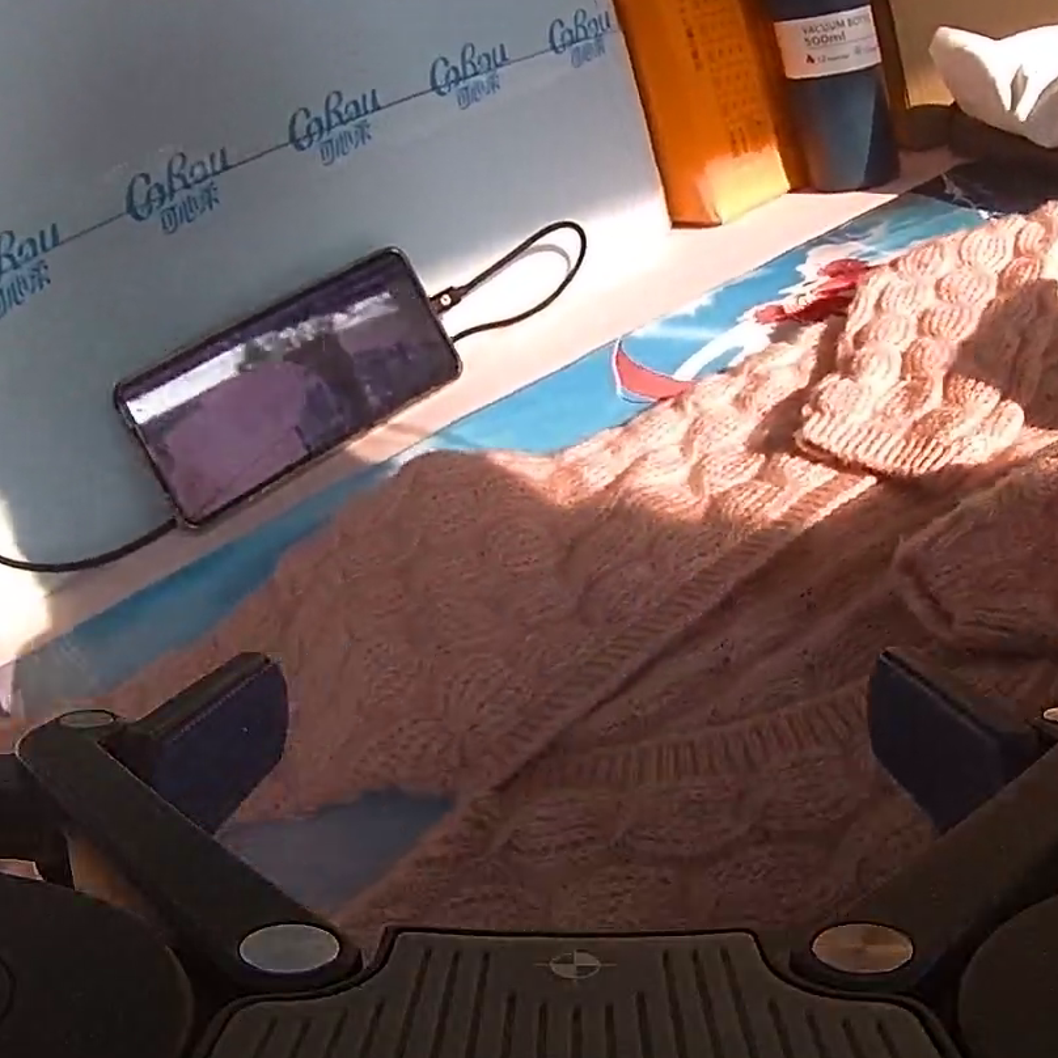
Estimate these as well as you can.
Q: What is the depth value of the phone seen at x=303, y=377? Reply in plain English.
A: About 43.2 cm.
Q: From this photo, how wide is the phone seen at x=303, y=377? Reply in plain English.
A: Approximately 7.1 cm.
